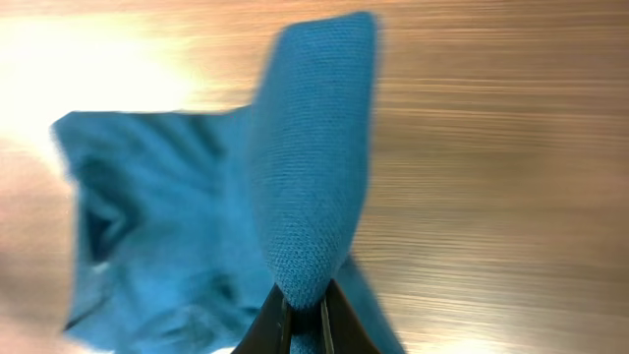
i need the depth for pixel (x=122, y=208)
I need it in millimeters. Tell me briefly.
The depth of pixel (x=122, y=208) is 321 mm.
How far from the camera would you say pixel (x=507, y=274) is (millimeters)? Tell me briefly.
Along the camera's viewing axis, pixel (x=507, y=274) is 284 mm out.
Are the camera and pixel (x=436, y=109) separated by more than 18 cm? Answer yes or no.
Yes.
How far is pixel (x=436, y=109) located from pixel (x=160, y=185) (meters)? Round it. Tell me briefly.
Going straight from pixel (x=436, y=109) to pixel (x=160, y=185) covers 0.27 m.
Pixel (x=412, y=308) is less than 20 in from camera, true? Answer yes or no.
Yes.
